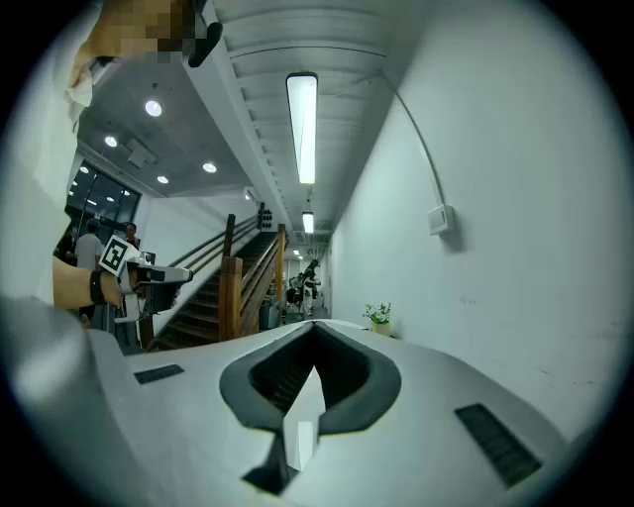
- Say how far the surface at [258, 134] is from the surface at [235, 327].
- 195.5 cm.
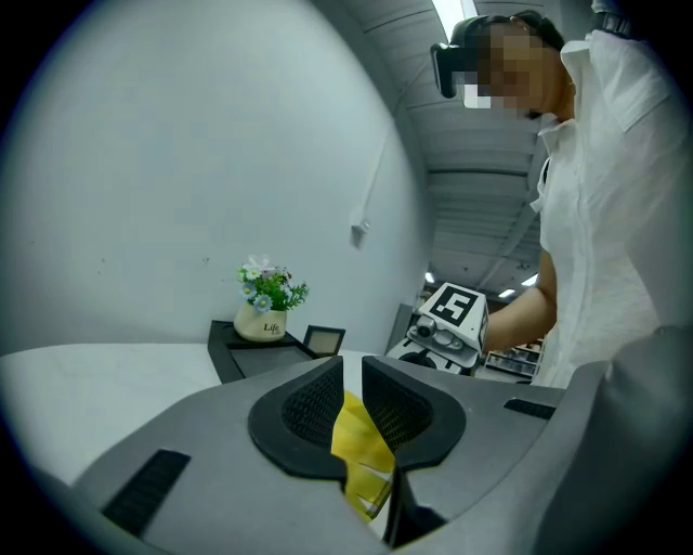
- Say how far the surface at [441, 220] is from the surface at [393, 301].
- 190.2 cm.
